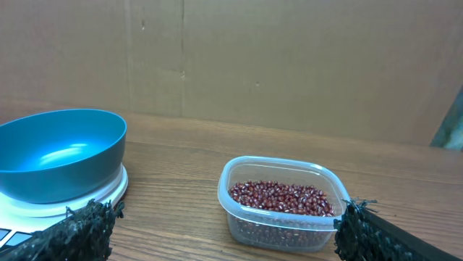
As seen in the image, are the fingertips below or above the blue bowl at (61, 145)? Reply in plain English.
In the image, the fingertips are below the blue bowl at (61, 145).
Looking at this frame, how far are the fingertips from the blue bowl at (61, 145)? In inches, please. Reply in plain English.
The Euclidean distance from the gripper fingertips to the blue bowl at (61, 145) is 15 in.
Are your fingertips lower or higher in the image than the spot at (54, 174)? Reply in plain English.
In the image, the fingertips appear lower than the spot at (54, 174).
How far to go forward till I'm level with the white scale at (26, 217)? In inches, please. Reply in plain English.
Looking down the gripper's axis, the fingertips are behind the white scale at (26, 217) by 5 in.
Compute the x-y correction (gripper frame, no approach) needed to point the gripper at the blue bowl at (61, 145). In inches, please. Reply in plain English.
The sideways and vertical offset from the gripper's axis to the blue bowl at (61, 145) is 11 in to the left and 4 in down.
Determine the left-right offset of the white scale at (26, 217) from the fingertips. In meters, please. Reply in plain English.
To be in line with the white scale at (26, 217), the fingertips should slide 0.24 m to the left.
